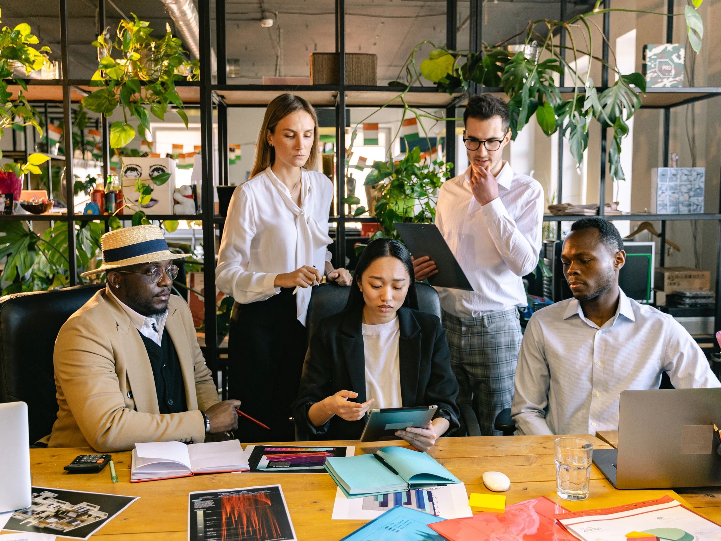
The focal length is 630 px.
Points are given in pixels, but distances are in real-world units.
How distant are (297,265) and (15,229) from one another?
1477 millimetres

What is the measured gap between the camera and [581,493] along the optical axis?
1.30m

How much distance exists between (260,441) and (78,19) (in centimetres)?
628

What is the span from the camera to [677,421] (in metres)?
1.30

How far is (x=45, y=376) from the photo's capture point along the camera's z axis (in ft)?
6.08

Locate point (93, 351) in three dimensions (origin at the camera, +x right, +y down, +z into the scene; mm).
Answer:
(-714, 215, 1694)

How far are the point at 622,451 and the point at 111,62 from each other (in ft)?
8.19

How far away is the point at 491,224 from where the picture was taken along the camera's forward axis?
2.24 meters

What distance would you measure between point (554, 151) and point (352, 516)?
24.2 ft

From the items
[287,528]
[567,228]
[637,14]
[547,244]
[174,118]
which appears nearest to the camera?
[287,528]

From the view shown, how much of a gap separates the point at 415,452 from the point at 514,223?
1.07 metres

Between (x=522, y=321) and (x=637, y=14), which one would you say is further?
(x=637, y=14)

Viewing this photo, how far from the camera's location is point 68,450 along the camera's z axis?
5.17 ft

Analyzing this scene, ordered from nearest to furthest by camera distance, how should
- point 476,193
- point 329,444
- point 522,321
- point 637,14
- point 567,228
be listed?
point 329,444 → point 476,193 → point 522,321 → point 637,14 → point 567,228

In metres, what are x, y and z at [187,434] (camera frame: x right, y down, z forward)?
(-0.46, 0.44, 1.68)

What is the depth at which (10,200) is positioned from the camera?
2.88 metres

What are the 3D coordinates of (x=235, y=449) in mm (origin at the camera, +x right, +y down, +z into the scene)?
(-306, 440, 1553)

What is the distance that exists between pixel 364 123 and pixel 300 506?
9562 mm

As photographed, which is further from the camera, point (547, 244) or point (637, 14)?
point (637, 14)

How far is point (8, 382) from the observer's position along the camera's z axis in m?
1.80

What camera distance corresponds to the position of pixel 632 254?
10.8 ft

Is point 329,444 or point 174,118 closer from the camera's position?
point 329,444

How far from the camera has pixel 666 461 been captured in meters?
1.33
